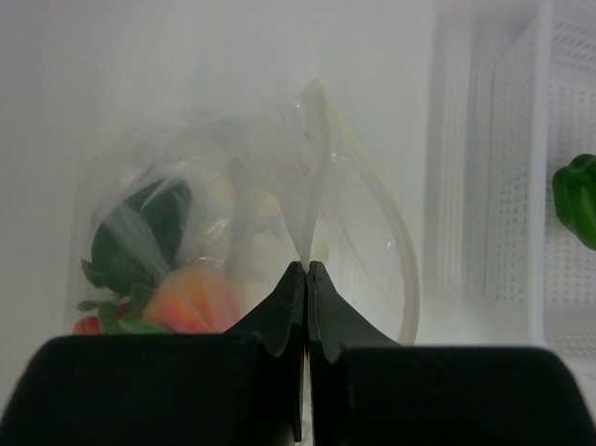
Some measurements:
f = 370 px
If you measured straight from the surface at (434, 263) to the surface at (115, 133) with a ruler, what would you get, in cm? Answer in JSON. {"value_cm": 33.1}
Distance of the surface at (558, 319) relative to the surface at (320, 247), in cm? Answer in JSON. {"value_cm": 28.7}
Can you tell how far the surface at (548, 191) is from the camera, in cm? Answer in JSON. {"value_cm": 40.7}
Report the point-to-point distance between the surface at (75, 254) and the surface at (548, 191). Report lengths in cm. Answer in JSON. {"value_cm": 48.2}
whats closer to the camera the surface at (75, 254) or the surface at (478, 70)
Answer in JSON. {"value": "surface at (75, 254)"}
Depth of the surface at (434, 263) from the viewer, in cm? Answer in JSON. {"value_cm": 38.5}
